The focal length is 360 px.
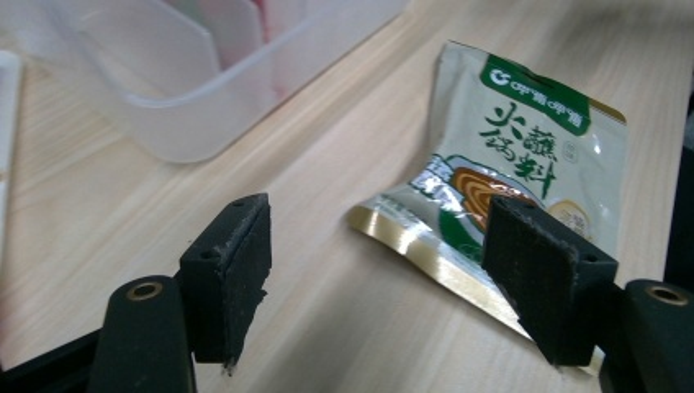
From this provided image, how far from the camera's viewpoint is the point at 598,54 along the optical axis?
0.270 metres

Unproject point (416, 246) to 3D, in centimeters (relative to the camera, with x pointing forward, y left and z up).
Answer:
(15.2, -3.0, -2.1)

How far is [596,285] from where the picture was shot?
0.215 feet

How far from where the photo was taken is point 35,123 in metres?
0.172

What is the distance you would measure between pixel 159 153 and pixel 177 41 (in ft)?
0.156

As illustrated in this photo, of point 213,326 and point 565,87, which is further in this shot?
point 565,87

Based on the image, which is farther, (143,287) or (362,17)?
(362,17)

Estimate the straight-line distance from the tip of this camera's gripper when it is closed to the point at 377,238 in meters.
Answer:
0.039

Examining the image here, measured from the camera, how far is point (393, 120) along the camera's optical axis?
0.206 metres

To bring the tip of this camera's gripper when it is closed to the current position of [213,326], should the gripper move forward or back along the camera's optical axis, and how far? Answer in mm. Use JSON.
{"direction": "back", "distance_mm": 43}

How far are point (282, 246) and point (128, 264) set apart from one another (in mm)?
63

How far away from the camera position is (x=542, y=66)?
253 mm

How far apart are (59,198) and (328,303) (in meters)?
0.126

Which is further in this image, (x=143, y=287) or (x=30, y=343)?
(x=30, y=343)

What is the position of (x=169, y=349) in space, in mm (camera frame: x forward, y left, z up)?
(53, 27, -23)

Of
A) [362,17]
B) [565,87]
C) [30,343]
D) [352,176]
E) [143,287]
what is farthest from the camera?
[565,87]

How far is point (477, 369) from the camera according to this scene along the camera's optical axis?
142 millimetres

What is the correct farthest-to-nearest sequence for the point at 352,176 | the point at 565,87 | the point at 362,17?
the point at 565,87 > the point at 362,17 > the point at 352,176

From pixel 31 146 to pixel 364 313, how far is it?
172 mm

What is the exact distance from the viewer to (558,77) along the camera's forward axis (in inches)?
9.80

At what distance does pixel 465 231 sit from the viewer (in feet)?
0.505

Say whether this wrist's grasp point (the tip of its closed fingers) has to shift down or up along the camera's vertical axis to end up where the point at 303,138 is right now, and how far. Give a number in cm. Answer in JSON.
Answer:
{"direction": "up", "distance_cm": 3.9}

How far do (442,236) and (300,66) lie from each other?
0.111 metres

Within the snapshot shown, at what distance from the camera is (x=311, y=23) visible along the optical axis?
0.536ft

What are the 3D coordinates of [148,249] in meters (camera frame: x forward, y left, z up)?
(0.149, 0.084, -0.022)

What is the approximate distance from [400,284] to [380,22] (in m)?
0.176

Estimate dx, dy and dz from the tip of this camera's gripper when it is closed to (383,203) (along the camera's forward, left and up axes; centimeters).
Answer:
(4.2, -0.6, 0.4)
